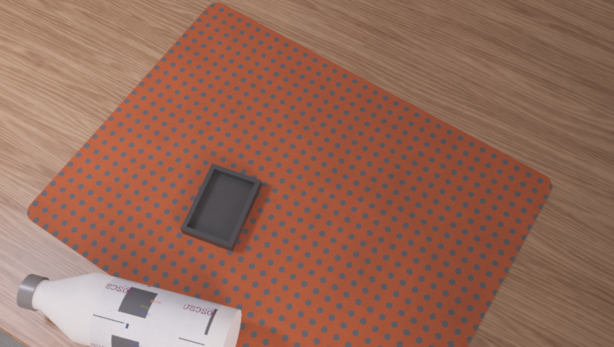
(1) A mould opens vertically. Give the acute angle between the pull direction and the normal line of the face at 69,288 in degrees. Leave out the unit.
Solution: 31
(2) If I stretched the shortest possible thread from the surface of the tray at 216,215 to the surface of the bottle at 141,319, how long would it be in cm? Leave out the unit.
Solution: 6
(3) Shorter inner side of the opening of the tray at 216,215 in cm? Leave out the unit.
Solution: 4
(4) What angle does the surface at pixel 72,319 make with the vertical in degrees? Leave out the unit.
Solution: 58
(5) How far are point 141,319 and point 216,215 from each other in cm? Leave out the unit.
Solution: 13
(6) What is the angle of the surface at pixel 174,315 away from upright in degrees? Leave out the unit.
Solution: 76
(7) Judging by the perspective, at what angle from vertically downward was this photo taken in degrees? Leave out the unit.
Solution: 25
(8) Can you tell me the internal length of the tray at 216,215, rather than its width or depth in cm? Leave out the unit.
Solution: 6
